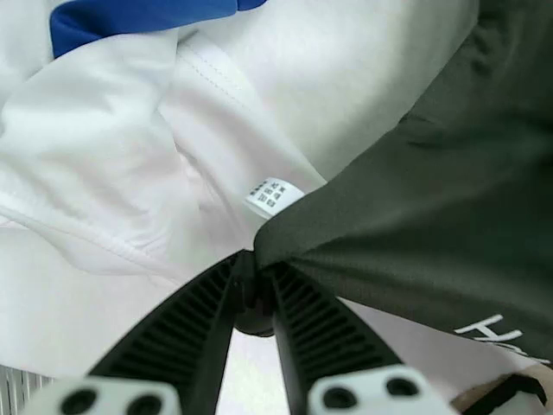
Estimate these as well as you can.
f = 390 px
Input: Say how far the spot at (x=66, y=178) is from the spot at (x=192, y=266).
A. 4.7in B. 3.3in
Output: B. 3.3in
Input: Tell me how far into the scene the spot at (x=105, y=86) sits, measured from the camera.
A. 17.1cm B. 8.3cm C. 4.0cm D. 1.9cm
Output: A. 17.1cm
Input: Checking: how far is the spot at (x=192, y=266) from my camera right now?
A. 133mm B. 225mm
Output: B. 225mm
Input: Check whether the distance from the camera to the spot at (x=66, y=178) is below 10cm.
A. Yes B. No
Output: B. No
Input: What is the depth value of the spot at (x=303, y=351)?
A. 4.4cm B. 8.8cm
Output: B. 8.8cm
